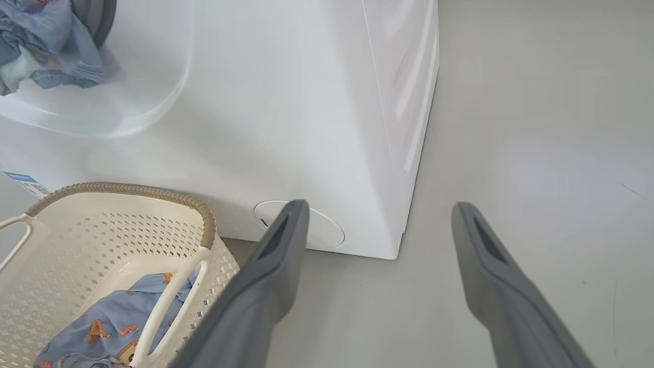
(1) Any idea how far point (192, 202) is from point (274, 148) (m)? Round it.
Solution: 0.14 m
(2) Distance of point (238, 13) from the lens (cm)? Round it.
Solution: 20 cm
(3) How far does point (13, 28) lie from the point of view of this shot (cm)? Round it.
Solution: 27 cm
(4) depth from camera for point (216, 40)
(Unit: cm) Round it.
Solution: 23 cm
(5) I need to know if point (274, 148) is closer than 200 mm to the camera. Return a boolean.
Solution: False
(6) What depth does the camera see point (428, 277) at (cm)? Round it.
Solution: 41 cm
